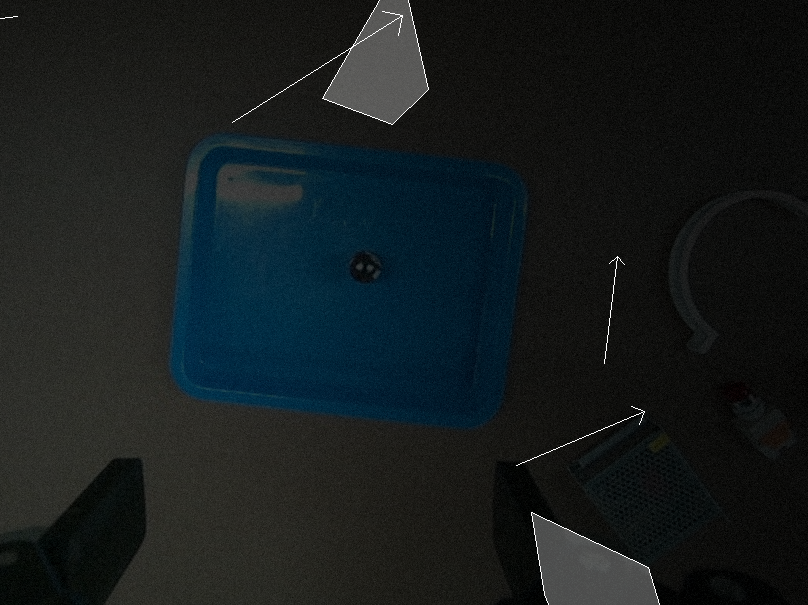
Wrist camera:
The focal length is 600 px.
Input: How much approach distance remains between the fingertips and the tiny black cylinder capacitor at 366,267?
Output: 40 cm
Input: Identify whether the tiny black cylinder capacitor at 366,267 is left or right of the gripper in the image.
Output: right
